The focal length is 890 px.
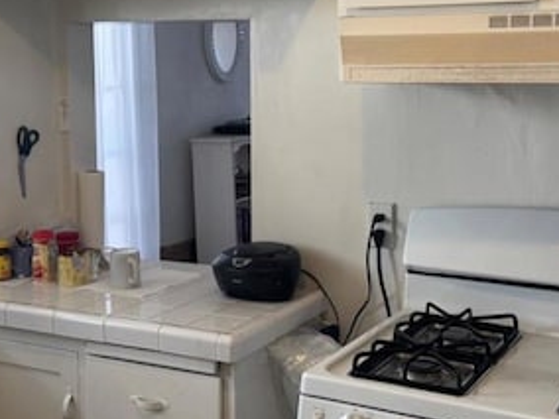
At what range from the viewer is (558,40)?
64.6 inches

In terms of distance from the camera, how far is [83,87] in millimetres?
2726

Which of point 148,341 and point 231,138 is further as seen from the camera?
point 231,138

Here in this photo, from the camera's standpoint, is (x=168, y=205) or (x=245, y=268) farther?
(x=168, y=205)

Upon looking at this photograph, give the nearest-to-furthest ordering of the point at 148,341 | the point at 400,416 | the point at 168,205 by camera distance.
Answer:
the point at 400,416, the point at 148,341, the point at 168,205

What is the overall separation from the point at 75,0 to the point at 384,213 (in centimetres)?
113

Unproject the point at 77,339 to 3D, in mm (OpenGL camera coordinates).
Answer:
(-471, -301, -2112)

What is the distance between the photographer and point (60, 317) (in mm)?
2111

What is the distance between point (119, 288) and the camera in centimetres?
234

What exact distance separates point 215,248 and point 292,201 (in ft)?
4.86

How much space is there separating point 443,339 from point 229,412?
49 centimetres

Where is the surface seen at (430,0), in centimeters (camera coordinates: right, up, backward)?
(30, 42, -176)

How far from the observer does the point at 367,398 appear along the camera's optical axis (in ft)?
5.31

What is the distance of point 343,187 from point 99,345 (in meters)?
0.71

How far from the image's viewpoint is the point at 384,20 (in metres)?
1.82

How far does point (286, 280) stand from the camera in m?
2.18

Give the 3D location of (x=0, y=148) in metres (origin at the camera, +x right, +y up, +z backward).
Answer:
(-0.78, 0.17, -2.48)

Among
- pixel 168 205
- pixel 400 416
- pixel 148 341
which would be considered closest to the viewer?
pixel 400 416

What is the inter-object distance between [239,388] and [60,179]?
106 cm

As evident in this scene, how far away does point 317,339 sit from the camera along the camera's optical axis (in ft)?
6.99

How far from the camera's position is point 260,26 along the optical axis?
2.30 metres

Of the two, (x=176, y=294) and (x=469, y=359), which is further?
(x=176, y=294)

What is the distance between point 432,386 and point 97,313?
33.6 inches
